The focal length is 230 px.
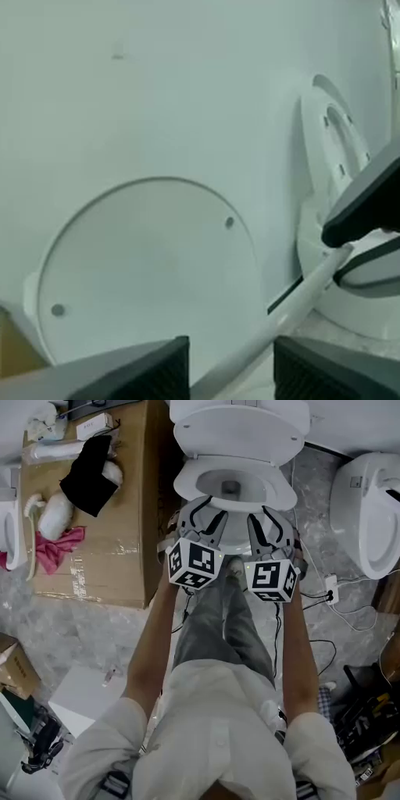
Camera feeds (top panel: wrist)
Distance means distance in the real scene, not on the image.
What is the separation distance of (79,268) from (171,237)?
0.124 metres

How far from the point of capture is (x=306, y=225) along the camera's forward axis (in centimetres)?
84.9

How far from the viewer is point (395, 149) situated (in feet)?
0.408

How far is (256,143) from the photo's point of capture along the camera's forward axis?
2.366 feet

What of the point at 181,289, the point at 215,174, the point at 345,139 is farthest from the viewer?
the point at 345,139

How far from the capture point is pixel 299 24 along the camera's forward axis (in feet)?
2.536

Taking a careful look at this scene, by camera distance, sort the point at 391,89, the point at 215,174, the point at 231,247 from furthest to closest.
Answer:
the point at 391,89
the point at 215,174
the point at 231,247

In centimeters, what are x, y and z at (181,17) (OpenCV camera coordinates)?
(-5.5, -45.8, 50.3)

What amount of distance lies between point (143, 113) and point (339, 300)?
37.14 inches

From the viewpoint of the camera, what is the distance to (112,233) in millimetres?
269

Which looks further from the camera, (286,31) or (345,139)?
(345,139)

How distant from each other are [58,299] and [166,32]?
0.576 metres

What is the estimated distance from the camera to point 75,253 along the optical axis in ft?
0.804

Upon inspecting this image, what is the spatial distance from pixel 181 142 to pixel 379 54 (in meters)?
2.173

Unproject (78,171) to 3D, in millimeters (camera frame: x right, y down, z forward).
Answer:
(-241, -60, 436)

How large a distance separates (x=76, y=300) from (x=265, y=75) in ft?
2.586

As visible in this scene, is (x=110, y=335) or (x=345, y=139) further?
(x=345, y=139)

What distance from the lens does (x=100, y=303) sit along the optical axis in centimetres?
26.2

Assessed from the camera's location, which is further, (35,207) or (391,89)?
(391,89)

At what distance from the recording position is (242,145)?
2.258 ft

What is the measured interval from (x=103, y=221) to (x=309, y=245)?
0.792 meters

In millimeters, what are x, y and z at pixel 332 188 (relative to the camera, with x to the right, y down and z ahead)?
(432, -47, 681)

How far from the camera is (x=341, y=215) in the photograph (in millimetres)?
136
